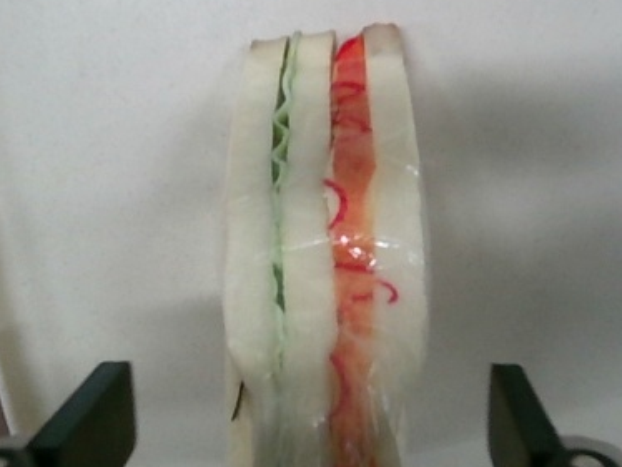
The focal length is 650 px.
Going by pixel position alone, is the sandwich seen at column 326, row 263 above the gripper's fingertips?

yes

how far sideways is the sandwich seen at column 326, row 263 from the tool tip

right 0.4 cm

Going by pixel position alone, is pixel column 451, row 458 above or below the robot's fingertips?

below

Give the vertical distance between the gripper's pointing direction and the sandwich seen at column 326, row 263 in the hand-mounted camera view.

up 3.3 cm

